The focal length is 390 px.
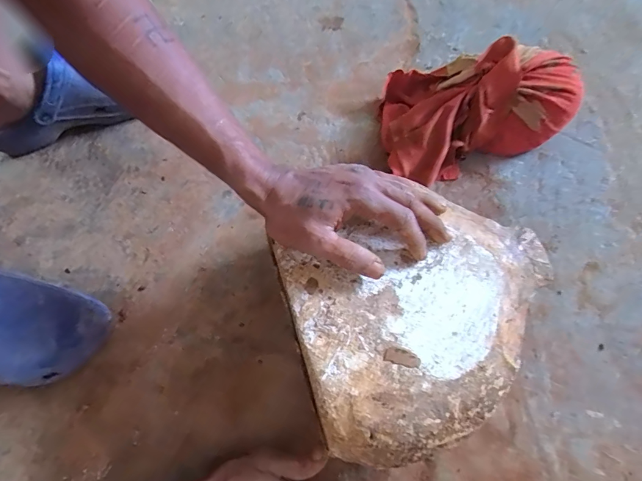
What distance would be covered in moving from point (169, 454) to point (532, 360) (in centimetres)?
39.8

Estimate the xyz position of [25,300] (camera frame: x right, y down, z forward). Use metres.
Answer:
(-0.308, 0.062, 0.402)

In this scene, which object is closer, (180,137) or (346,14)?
(180,137)

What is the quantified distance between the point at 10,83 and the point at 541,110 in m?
0.641

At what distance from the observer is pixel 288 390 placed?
42.0cm

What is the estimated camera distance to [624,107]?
0.522 metres

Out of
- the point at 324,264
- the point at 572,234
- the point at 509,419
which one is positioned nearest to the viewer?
the point at 324,264

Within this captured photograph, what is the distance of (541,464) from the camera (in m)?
0.387

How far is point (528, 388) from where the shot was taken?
1.343 feet

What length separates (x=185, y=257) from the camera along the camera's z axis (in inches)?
18.81

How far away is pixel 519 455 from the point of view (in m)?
0.390

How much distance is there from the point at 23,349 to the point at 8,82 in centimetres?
31.1

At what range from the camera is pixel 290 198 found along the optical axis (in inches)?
12.57

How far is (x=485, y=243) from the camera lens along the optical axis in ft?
1.213

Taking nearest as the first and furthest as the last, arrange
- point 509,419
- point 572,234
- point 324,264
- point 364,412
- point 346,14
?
point 364,412
point 324,264
point 509,419
point 572,234
point 346,14

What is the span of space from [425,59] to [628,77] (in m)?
0.285

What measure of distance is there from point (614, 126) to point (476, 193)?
0.218m

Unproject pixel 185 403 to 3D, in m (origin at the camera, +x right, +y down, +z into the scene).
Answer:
(-0.145, 0.175, 0.414)

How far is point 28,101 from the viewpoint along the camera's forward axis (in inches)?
18.88

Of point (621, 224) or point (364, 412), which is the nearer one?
point (364, 412)

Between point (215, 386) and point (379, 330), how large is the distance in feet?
0.686

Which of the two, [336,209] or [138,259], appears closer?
[336,209]

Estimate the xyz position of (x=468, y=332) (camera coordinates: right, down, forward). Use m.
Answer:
(0.126, 0.079, 0.330)
